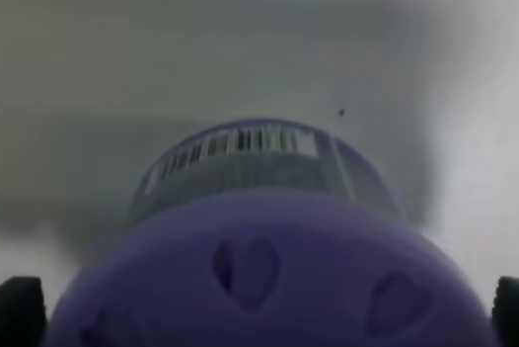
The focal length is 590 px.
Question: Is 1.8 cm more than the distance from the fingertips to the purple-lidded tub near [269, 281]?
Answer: No.

